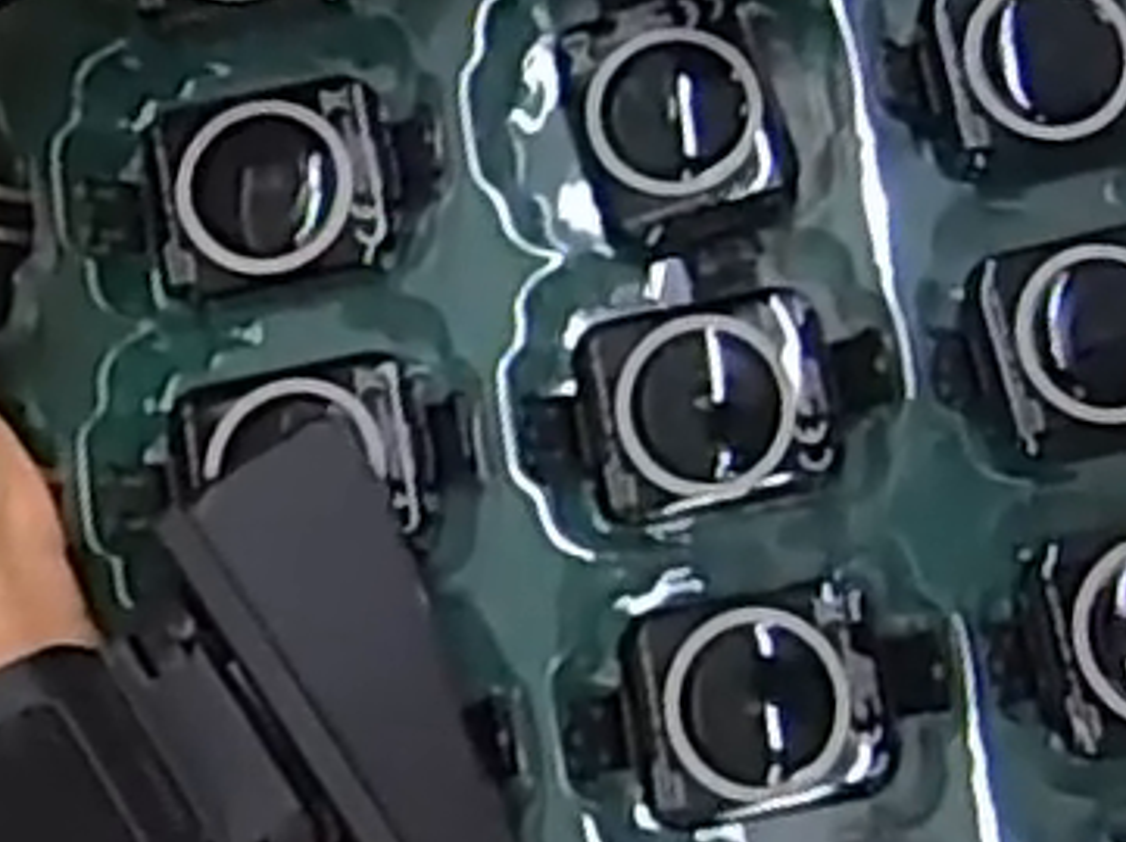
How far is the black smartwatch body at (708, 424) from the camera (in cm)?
29.9
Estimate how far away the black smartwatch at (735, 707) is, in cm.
29.0
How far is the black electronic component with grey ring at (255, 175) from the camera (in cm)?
31.0
